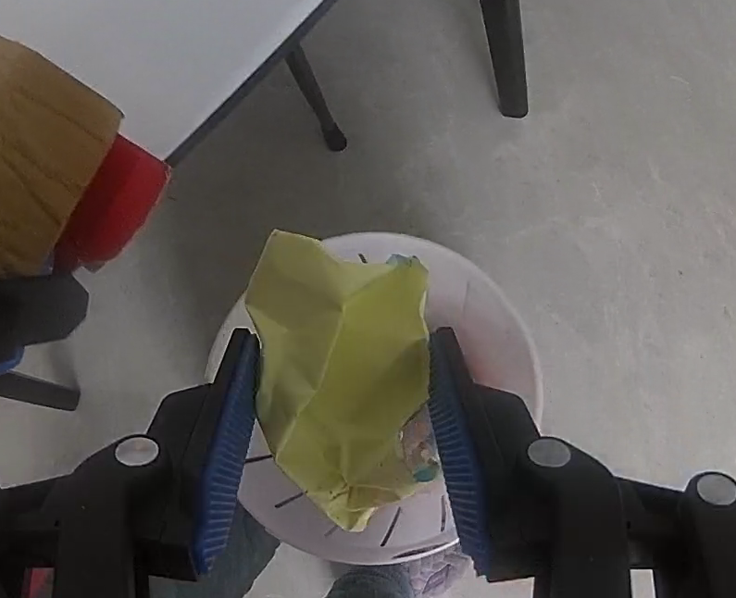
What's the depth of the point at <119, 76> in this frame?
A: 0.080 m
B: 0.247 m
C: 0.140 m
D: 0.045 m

B

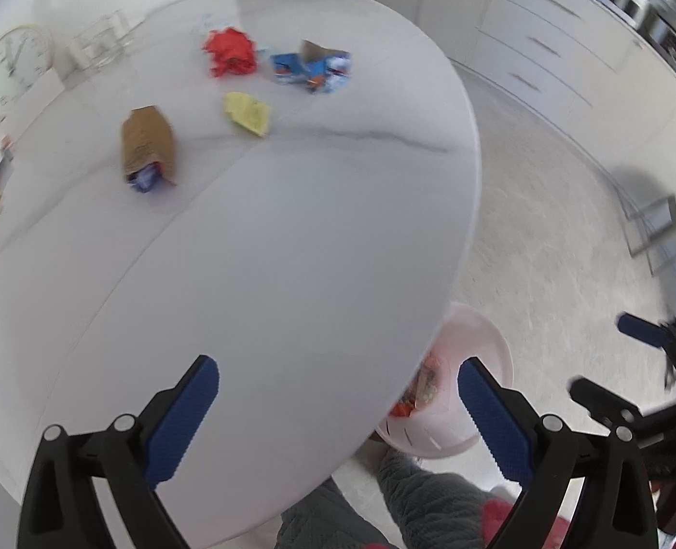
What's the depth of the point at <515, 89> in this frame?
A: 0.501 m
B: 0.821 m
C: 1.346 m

C

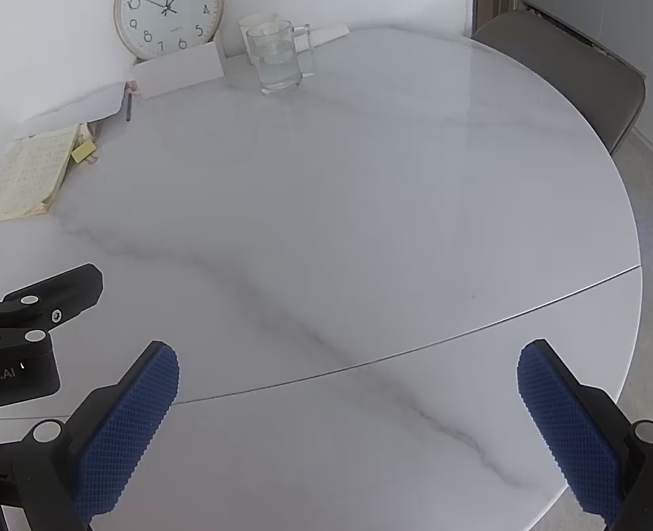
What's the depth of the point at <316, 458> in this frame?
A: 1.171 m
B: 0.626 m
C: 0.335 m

C

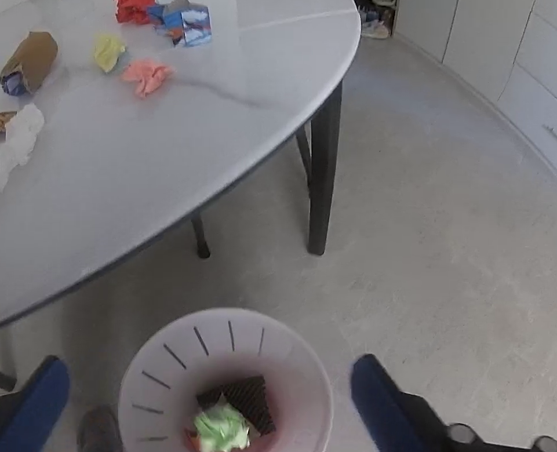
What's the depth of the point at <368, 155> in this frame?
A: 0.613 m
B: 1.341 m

B

